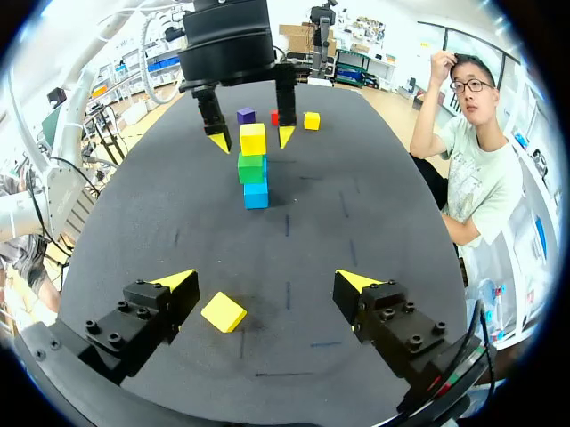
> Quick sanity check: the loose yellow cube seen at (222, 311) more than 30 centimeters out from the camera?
nope
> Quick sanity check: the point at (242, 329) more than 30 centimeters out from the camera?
nope
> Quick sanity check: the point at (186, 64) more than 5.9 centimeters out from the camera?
yep
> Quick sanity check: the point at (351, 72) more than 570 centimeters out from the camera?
nope
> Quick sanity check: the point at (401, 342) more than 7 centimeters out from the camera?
nope
